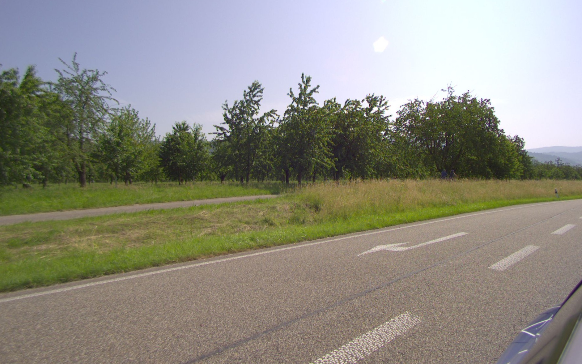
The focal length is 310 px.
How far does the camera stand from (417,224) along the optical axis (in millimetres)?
10548

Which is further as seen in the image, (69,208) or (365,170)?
(365,170)

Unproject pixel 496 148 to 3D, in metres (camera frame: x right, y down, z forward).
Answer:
(22.17, -3.49, 33.63)

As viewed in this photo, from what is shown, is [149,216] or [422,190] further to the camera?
[422,190]

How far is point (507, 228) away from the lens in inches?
392

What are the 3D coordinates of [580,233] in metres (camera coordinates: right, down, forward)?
(8.33, 1.44, 9.00)

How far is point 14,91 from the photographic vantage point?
12.7m

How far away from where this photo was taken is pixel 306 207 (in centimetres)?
1304

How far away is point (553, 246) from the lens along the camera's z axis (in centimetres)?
721

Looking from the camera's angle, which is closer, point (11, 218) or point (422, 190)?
point (11, 218)

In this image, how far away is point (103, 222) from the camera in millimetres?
8983

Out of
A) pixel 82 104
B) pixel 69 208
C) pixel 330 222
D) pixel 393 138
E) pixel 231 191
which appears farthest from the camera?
pixel 393 138

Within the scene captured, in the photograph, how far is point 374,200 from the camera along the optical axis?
1478 centimetres

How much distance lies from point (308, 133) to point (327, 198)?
1006 cm

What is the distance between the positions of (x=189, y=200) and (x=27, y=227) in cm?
744

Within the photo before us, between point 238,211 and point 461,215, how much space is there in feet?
32.0

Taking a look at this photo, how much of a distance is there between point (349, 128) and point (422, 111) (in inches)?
502

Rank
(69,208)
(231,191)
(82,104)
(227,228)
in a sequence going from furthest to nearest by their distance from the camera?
1. (82,104)
2. (231,191)
3. (69,208)
4. (227,228)

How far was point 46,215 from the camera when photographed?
416 inches

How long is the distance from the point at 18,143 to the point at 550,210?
25.9m

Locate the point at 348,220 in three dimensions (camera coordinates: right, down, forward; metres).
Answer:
(2.11, 1.38, 11.34)

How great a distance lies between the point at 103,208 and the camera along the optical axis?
12.4 m

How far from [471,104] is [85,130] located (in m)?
39.3
